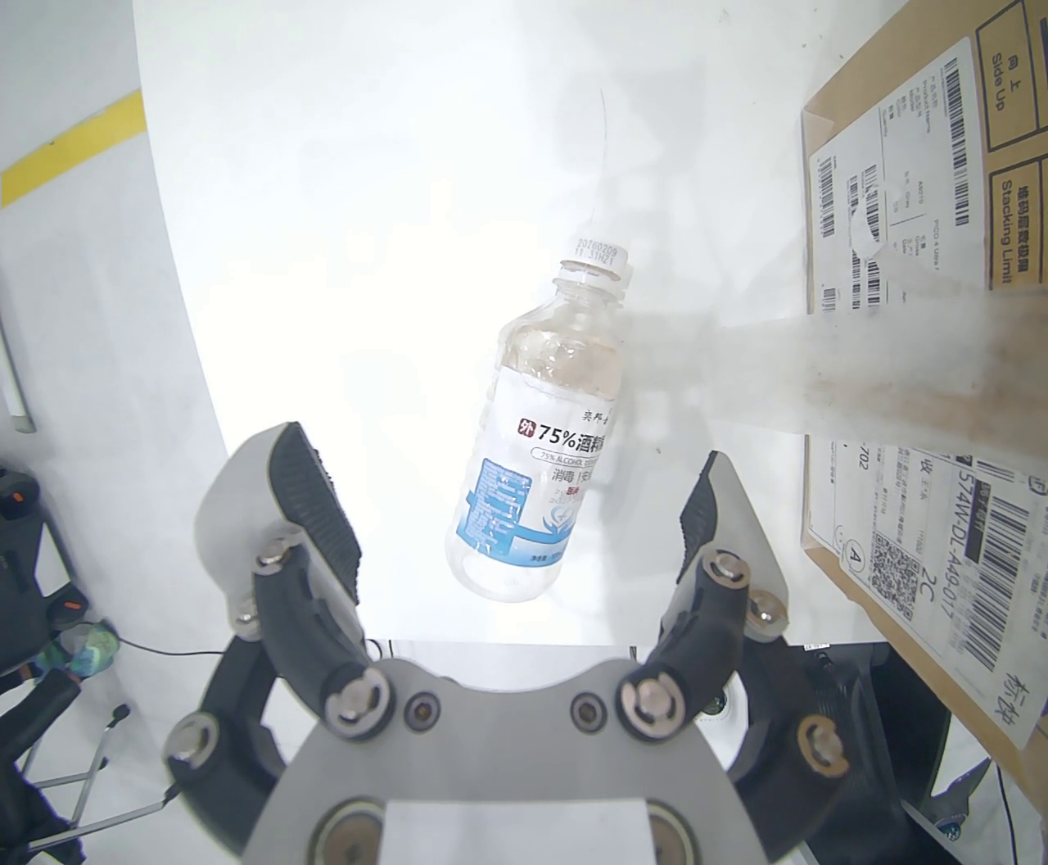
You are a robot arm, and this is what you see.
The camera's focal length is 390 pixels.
Length of the bottle at <555, 386> (longest side)?
(A) 12 cm
(B) 9 cm
(C) 17 cm
(D) 6 cm

C

How much jaw opening does the bottle at <555, 386> require?
(A) 6 cm
(B) 12 cm

A

What's the length of the vector from the bottle at <555, 386> to the counter at <368, 204>?
(A) 16 cm
(B) 22 cm
(C) 11 cm

A

camera to the bottle at <555, 386> distance pls
(A) 8 cm
(B) 4 cm
(C) 17 cm

C

